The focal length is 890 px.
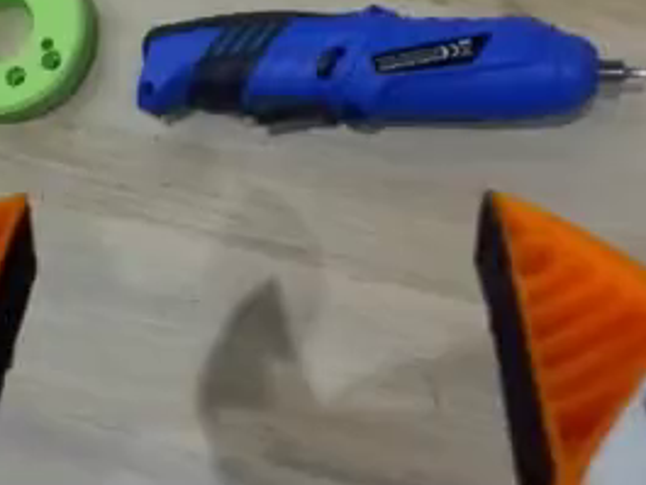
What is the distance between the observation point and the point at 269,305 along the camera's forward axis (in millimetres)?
417

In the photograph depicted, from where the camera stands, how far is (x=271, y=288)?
41.8 centimetres

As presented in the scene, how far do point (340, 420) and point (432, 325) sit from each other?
0.059m

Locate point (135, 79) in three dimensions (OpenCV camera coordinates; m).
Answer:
(-0.093, -0.081, 0.433)

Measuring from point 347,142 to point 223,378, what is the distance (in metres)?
0.125

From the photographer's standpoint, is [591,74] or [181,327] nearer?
[591,74]

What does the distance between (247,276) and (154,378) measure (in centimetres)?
6.4

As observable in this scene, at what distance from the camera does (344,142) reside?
426 mm

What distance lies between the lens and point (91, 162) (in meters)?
0.428

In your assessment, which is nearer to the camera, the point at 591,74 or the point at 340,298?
the point at 591,74

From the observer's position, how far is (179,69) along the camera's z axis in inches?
15.61

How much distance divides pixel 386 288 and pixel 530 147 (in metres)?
0.094

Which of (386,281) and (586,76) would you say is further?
(386,281)

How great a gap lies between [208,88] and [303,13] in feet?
0.184

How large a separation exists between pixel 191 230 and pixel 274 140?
0.059 metres

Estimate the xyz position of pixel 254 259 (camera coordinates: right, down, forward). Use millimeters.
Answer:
(-32, 8, 420)

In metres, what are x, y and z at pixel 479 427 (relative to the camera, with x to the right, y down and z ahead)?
(0.067, 0.080, 0.407)

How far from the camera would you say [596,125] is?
16.64 inches

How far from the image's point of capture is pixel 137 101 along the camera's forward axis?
404mm

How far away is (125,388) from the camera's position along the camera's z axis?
0.414 metres

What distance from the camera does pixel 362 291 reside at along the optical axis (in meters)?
0.416
